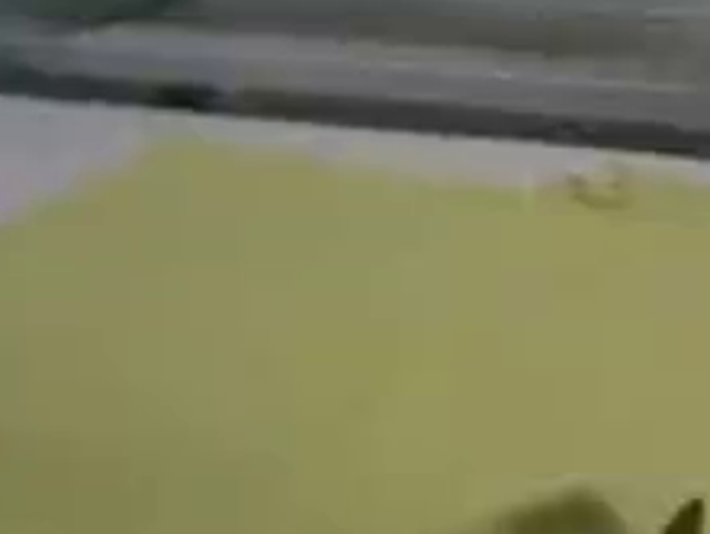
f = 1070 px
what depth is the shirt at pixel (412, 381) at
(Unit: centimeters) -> ~42.7 centimeters
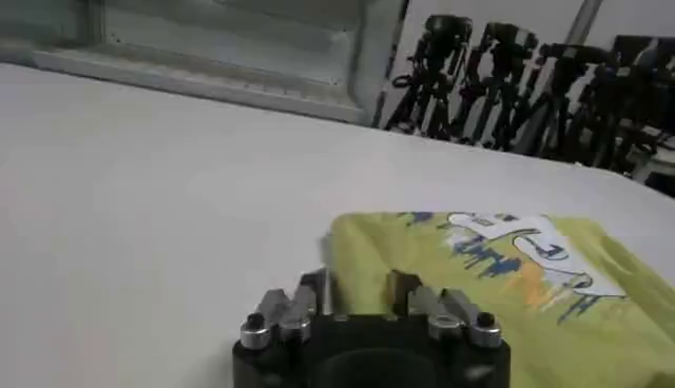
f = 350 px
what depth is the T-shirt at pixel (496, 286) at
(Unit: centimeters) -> ~26.4 centimeters
